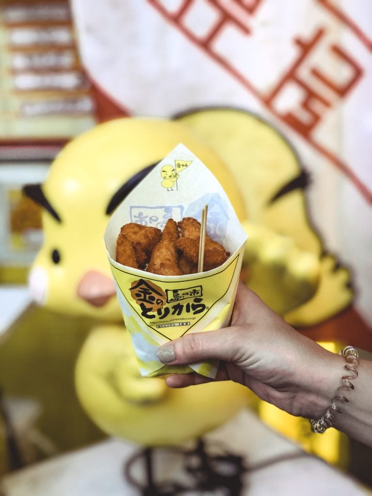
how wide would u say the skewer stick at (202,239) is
0.003 metres

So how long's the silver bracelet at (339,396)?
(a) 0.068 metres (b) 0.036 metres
a

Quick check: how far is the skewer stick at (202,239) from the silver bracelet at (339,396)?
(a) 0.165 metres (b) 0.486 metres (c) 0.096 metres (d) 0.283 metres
a

